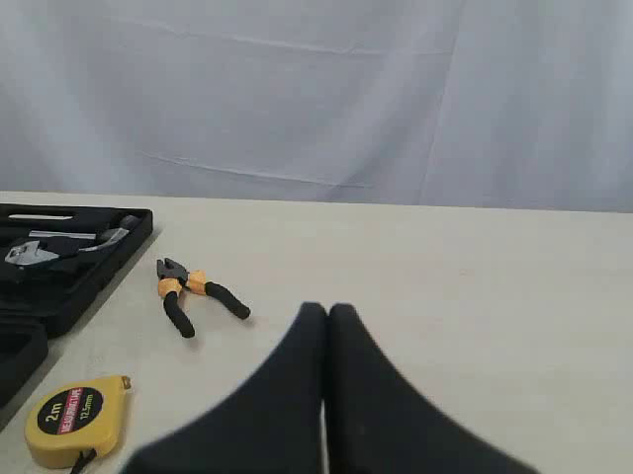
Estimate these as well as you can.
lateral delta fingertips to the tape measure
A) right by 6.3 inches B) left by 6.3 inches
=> B
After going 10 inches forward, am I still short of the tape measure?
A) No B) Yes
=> A
